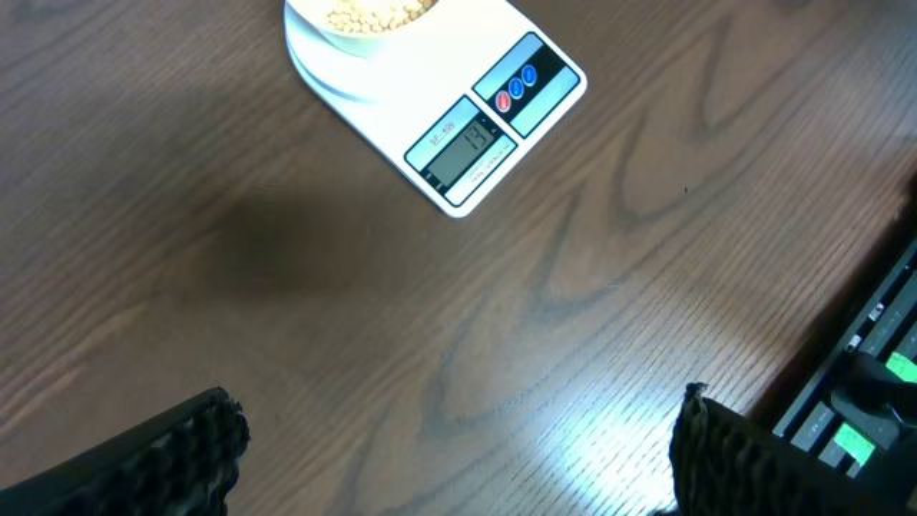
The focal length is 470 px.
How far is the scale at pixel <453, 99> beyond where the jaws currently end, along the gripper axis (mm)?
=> 288
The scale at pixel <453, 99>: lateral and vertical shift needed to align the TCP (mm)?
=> left 7 / up 26
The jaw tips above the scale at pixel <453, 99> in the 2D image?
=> no
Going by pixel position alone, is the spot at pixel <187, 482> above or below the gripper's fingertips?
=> below
